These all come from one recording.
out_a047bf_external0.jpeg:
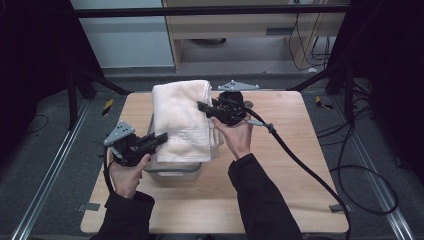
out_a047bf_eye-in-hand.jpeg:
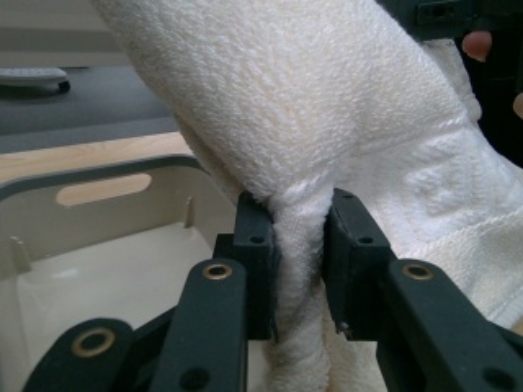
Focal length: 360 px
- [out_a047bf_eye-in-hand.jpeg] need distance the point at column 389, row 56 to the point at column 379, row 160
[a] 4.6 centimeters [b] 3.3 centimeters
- [b] 3.3 centimeters
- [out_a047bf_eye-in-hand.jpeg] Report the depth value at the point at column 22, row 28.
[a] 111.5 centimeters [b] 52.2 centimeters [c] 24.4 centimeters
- [a] 111.5 centimeters
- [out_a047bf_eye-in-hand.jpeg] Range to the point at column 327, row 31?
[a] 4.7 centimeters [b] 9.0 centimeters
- [b] 9.0 centimeters
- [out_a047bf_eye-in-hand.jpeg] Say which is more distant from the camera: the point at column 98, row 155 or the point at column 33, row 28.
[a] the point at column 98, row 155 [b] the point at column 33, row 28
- [b] the point at column 33, row 28
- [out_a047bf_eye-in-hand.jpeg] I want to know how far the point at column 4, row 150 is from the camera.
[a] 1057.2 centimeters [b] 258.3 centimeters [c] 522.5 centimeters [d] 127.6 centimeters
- [d] 127.6 centimeters
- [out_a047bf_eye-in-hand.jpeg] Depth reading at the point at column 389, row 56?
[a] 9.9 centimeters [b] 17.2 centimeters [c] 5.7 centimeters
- [a] 9.9 centimeters
